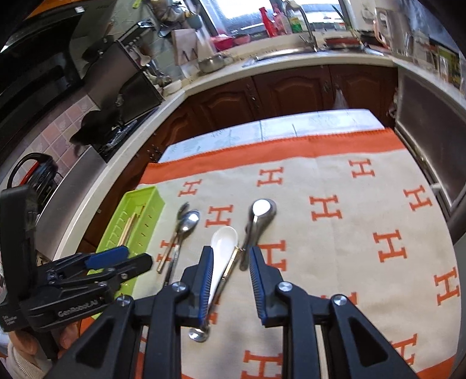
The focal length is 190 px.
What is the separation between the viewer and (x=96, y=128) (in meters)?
0.601

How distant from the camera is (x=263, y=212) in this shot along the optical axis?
26.1cm

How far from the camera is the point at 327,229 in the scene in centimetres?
22.6

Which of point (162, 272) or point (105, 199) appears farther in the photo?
point (105, 199)

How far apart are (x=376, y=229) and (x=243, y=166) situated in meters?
0.276

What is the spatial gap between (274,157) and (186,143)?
1.097ft

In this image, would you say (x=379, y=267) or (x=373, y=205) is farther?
(x=373, y=205)

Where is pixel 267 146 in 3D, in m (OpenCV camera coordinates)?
(0.077, -0.099, 0.402)

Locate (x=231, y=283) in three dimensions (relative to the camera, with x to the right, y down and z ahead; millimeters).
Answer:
(-2, 124, 222)

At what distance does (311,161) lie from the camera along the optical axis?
1.065ft

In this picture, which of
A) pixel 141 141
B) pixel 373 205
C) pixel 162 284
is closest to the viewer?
pixel 373 205

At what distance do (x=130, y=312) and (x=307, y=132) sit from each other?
17.79 inches

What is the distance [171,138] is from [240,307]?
733mm

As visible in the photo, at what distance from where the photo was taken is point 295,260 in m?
0.215

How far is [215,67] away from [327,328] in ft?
4.115

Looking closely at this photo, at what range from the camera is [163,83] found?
0.973 m

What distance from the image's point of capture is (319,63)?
2.015 ft

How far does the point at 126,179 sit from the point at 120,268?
47.3cm

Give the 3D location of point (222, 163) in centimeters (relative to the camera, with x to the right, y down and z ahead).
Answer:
(-2.3, -5.8, 41.5)

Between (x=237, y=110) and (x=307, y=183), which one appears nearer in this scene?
(x=307, y=183)

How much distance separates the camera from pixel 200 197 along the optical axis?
14.26 inches

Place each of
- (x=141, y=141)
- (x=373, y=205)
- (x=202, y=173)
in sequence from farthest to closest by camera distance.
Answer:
(x=141, y=141) → (x=202, y=173) → (x=373, y=205)

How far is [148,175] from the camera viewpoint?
49.9cm
